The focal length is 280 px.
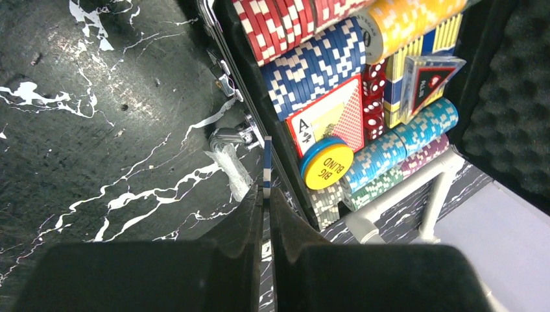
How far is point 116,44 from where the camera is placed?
14.6cm

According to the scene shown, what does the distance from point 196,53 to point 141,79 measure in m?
0.035

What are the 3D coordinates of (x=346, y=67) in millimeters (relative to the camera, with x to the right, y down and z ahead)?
(46, -54, 167)

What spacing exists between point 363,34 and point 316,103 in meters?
0.053

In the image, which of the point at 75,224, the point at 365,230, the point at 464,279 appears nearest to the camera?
the point at 464,279

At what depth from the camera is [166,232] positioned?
263 mm

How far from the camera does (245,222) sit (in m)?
0.095

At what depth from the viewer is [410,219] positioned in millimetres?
631

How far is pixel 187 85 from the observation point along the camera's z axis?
0.588ft

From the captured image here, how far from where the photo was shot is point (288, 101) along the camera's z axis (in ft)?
0.541

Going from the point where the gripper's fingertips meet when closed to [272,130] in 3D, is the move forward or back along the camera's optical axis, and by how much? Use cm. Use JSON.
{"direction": "forward", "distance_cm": 3.7}

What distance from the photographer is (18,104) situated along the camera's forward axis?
0.470 feet

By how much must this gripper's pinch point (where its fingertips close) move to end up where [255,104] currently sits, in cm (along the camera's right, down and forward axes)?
(-0.6, -5.1, 2.1)

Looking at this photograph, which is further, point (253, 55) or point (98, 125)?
point (98, 125)

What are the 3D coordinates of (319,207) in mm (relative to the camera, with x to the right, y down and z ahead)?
(48, 47, 271)

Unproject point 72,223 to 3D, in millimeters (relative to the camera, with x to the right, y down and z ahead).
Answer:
(-148, 49, 208)

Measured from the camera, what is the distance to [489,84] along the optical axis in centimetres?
26.6

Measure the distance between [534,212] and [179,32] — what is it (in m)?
0.971

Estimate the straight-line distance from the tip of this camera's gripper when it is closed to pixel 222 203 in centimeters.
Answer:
13.5

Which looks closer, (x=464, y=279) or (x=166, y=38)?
(x=464, y=279)

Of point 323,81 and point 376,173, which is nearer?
point 323,81

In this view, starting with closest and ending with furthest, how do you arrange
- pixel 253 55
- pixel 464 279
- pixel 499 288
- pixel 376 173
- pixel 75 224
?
pixel 464 279 < pixel 253 55 < pixel 75 224 < pixel 376 173 < pixel 499 288

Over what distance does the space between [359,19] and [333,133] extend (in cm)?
9.2

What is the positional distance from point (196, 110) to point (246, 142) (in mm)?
41

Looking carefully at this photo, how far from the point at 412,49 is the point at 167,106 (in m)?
0.187

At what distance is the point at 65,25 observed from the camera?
131 millimetres

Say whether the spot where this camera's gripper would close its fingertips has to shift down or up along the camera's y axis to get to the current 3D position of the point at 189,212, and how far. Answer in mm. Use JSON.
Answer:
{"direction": "down", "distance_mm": 32}
